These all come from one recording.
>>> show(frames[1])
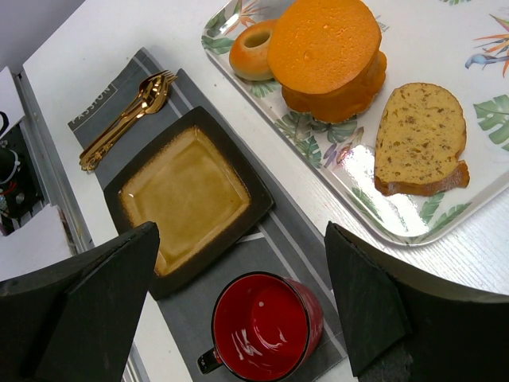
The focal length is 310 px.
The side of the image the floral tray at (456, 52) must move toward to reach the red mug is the left.
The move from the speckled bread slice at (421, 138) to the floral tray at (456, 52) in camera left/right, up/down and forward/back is 58 mm right, 103 mm up and 34 mm forward.
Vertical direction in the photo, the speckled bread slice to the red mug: down.
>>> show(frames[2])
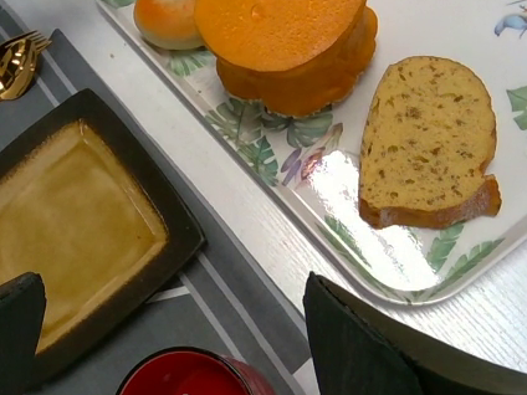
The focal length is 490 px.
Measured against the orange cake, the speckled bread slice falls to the right in the image.
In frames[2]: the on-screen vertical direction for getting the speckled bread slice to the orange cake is up
